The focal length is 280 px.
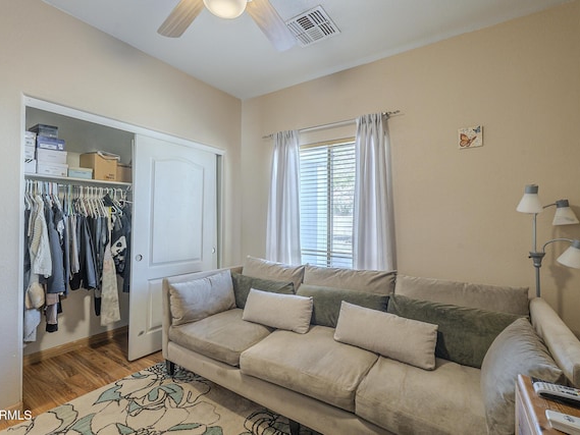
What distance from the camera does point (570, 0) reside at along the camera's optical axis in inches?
75.7

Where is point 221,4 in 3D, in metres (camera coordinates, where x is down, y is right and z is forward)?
(-1.10, -0.35, 1.44)

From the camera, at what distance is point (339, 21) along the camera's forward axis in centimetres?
217

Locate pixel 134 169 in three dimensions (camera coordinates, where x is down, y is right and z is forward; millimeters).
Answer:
(-444, -1445, 2548)

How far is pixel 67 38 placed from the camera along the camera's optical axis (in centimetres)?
208

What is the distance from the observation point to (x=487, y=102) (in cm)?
217

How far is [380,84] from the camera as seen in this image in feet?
8.58

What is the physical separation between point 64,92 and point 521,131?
134 inches

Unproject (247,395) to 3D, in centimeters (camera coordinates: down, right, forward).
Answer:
(115, -28, 180)

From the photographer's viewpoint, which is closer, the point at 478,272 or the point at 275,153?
the point at 478,272

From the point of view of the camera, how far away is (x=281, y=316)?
7.06 feet

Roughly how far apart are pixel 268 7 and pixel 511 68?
6.02 ft

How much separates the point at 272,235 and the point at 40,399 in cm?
228

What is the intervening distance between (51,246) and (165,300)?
106cm

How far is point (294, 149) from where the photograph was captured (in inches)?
122

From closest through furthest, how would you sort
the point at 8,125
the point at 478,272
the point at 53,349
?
the point at 8,125 → the point at 478,272 → the point at 53,349

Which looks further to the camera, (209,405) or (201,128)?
(201,128)

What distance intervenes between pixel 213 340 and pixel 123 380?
946 mm

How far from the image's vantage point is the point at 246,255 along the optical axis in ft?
11.5

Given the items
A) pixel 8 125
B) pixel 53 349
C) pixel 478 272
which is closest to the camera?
pixel 8 125

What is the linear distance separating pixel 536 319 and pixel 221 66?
126 inches

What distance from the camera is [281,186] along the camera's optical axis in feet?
10.2

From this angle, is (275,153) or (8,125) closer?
(8,125)
